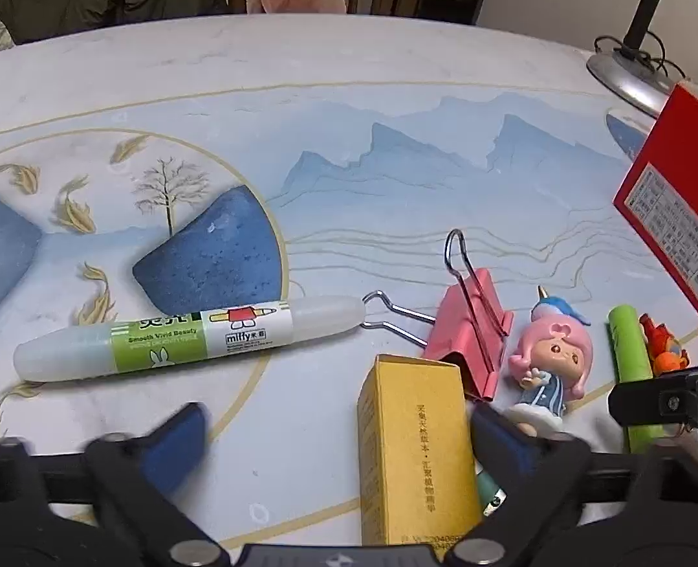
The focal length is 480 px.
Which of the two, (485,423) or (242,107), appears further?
(242,107)

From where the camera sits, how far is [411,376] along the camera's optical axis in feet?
0.522

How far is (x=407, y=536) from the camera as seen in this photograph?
123 mm

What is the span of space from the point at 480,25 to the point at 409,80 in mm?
898

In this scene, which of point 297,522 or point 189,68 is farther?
point 189,68

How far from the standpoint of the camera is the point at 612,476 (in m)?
0.079

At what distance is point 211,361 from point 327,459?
60 mm

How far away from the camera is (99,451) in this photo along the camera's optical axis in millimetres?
85

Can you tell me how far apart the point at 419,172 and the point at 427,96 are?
119 millimetres

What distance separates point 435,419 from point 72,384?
13.8 cm

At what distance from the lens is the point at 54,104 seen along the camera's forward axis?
0.296 m

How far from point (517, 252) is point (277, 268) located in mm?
136

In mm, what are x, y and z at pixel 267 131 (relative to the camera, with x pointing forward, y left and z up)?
(303, 53, 99)

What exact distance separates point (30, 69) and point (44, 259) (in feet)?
0.844

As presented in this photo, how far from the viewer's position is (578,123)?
1.363 ft

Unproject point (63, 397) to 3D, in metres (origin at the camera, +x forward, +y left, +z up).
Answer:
(0.162, 0.111, -0.044)

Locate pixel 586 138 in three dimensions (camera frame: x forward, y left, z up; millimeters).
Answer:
(397, -220, 135)

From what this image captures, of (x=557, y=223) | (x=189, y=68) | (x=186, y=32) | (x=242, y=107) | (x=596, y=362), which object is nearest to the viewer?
(x=596, y=362)

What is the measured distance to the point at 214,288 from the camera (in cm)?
21.2

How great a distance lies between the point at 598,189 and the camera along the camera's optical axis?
337 mm

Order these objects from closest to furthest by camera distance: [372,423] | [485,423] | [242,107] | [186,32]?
[485,423], [372,423], [242,107], [186,32]

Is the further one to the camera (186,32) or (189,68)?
(186,32)

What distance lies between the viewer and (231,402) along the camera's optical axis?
177 millimetres
